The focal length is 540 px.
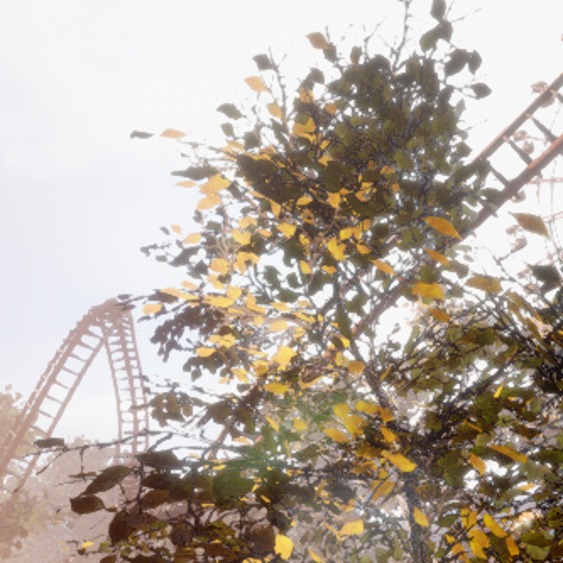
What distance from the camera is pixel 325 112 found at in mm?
5117

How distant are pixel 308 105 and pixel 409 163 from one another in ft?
3.58

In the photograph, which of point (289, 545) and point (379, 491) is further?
point (289, 545)

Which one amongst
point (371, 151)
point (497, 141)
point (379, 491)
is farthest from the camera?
point (497, 141)

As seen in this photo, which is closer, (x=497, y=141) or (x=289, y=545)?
(x=289, y=545)

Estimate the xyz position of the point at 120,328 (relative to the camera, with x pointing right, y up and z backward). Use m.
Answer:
(-12.04, -3.48, -39.44)

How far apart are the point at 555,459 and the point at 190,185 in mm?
3578

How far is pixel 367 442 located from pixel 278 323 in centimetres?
211

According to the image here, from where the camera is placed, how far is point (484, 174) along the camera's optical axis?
5.07 m

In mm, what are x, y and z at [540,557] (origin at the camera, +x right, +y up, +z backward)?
(2618, -2813, -5728)

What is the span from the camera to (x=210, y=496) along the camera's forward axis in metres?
3.01

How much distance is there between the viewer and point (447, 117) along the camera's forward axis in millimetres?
4735

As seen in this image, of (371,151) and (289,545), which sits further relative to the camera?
(371,151)

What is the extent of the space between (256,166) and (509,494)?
3.66 metres

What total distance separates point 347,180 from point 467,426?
2.64 m

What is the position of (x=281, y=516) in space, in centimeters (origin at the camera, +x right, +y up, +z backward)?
(-1, -118, -272)

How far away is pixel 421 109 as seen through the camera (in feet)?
16.3

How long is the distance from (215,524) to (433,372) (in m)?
3.51

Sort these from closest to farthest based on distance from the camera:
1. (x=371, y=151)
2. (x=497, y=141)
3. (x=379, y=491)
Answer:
(x=379, y=491) → (x=371, y=151) → (x=497, y=141)

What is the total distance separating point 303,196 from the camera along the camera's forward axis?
15.3 feet

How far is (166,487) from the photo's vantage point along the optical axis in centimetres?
295

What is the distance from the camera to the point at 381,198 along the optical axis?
16.8 feet

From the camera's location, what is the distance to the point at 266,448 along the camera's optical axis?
20.1 ft
